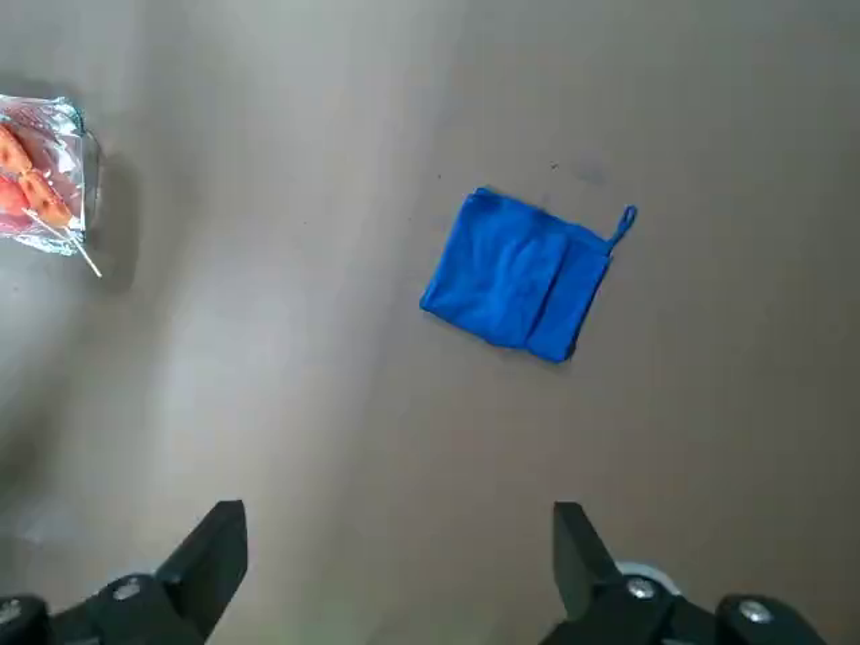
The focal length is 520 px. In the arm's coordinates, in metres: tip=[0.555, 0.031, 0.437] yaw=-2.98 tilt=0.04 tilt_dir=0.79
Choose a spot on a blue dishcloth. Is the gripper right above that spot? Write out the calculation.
Blue dishcloth: pixel (520, 272)
Spot straight below the gripper: (438, 319)
Error right in the picture ≈ 0.090 m
Error up in the picture ≈ 0.052 m
Picture right, in the arm's axes = (cos(yaw), sin(yaw)) = (cos(-2.98), sin(-2.98)) = (-0.987, -0.161)
Picture up, in the arm's axes = (-sin(yaw), cos(yaw)) = (0.161, -0.987)
Move = error right * picture right + error up * picture up = 0.090 * (-0.987, -0.161) + 0.052 * (0.161, -0.987) = (-0.080, -0.066) m
Target = tip + move = (0.555, 0.031) + (-0.080, -0.066) = (0.475, -0.035) m
Length of the move = sqrt((-0.080)^2 + (-0.066)^2) = 0.104 m
Lined up (within 0.02 m)? 0.104 >= 0.02, so no
